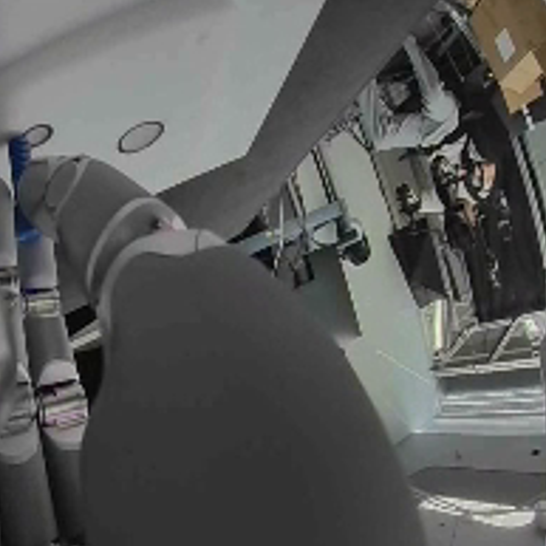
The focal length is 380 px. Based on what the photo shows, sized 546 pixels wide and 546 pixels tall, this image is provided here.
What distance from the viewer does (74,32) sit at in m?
0.090

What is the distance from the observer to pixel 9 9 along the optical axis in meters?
0.070

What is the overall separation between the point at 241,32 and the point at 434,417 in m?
3.997

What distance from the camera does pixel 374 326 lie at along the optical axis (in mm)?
3466

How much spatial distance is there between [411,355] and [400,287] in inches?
20.20

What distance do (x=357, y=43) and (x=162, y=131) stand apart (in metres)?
0.123

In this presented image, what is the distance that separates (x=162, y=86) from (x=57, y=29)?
0.049 meters

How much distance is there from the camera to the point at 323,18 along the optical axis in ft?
0.555

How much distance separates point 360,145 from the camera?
325.3 centimetres

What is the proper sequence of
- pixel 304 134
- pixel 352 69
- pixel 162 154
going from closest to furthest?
pixel 162 154, pixel 352 69, pixel 304 134

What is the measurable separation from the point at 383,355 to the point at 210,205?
11.020 feet

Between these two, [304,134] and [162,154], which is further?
[304,134]

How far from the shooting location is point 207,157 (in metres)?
0.246

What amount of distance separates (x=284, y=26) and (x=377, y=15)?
0.069m

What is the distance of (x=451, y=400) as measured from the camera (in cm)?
352.6

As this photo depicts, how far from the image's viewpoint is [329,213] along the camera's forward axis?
153.1 centimetres

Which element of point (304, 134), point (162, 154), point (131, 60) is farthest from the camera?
point (304, 134)

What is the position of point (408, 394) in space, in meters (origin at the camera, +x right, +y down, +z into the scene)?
(1.327, 0.868, 3.581)

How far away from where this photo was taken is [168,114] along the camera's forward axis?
154 mm

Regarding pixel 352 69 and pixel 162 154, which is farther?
pixel 352 69

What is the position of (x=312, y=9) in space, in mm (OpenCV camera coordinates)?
(22, -85, 150)

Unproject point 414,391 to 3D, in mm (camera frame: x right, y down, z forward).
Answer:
(1381, 846, 3579)

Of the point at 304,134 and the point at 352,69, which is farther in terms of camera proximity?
the point at 304,134
